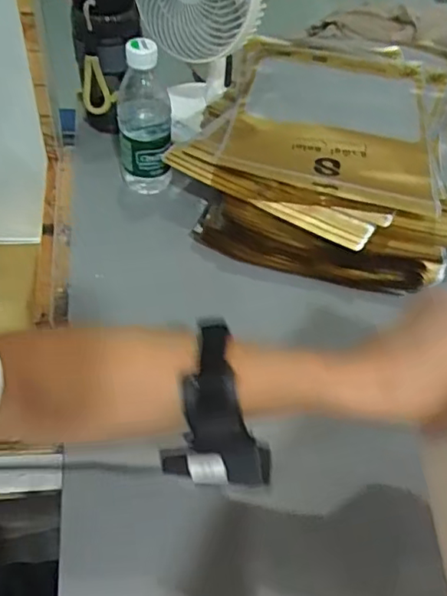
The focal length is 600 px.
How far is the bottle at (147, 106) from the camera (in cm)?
68.1
